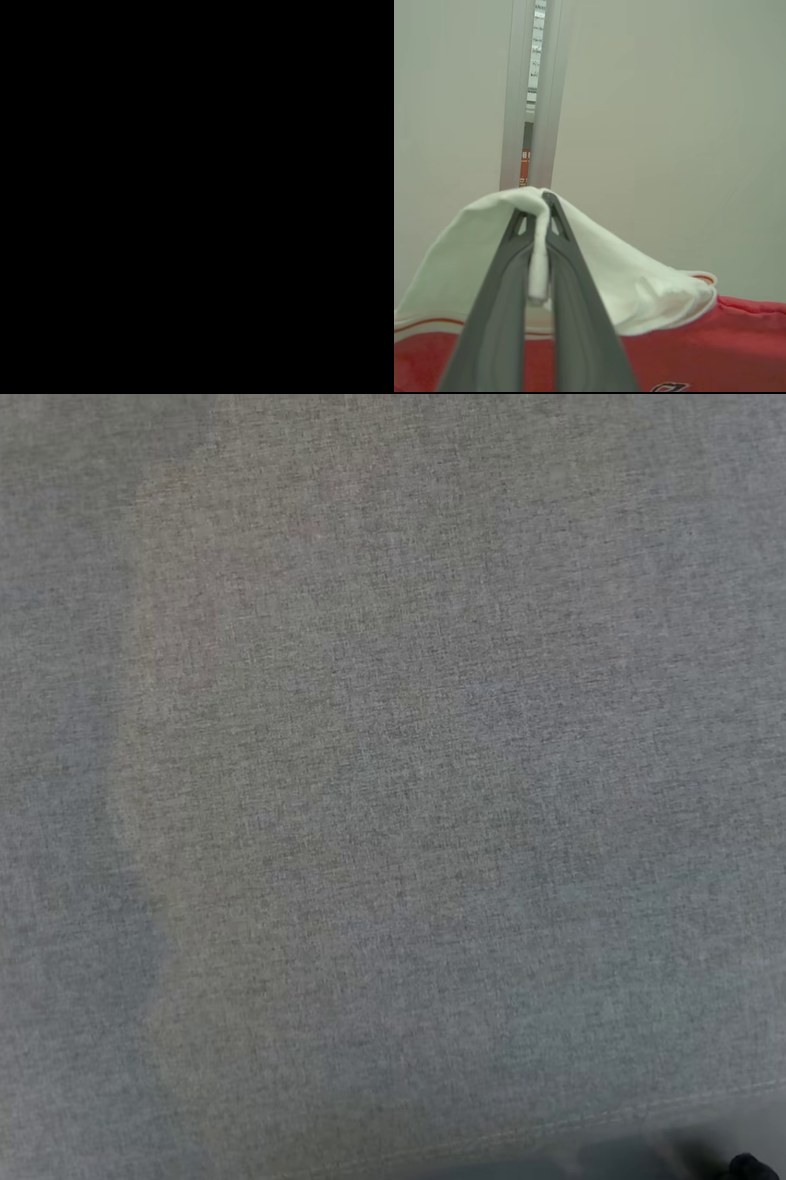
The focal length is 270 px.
Of the spot at (427, 238) and the spot at (588, 199), the shallower in depth is the spot at (427, 238).
Straight-line distance, the spot at (722, 127) to the metal post near (549, 95): 0.322 metres.
The vector from the spot at (427, 238) to the spot at (434, 221) has a length of 0.027 metres.
